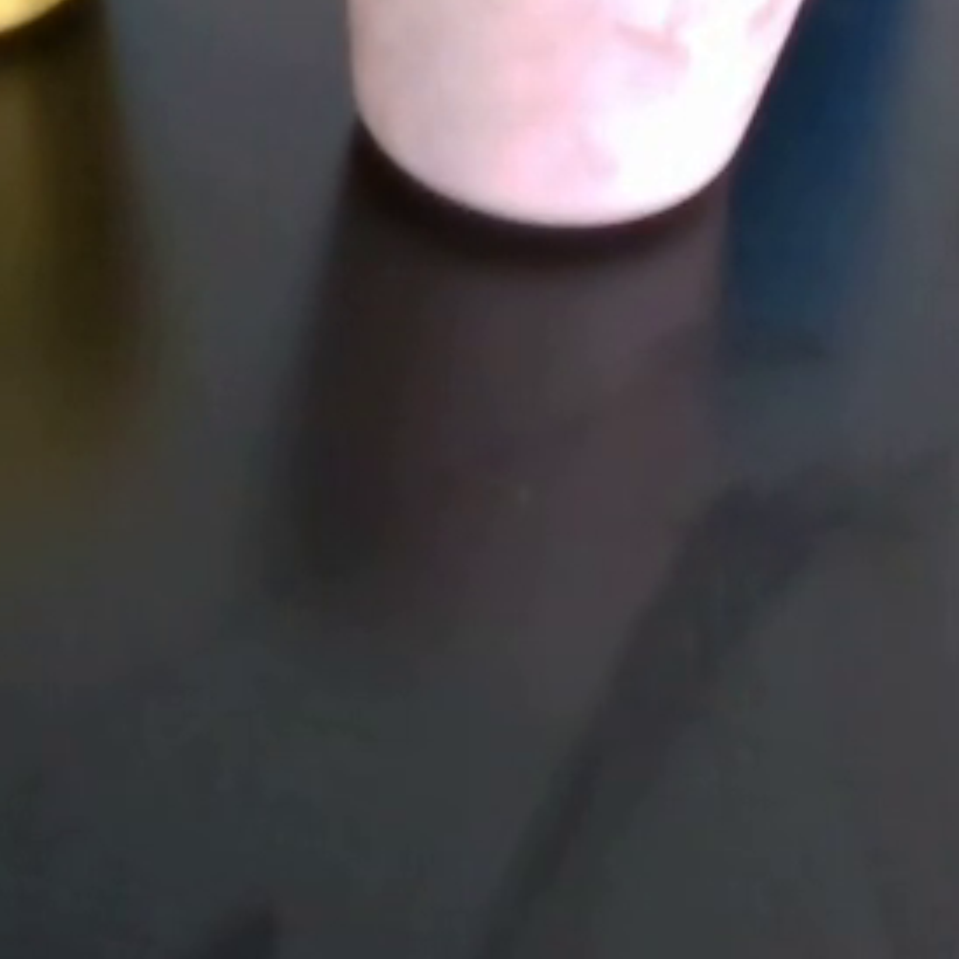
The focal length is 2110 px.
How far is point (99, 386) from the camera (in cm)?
28.0
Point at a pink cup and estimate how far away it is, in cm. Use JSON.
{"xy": [568, 29], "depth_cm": 27.3}
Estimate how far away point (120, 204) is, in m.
0.30
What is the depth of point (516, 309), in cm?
29.6
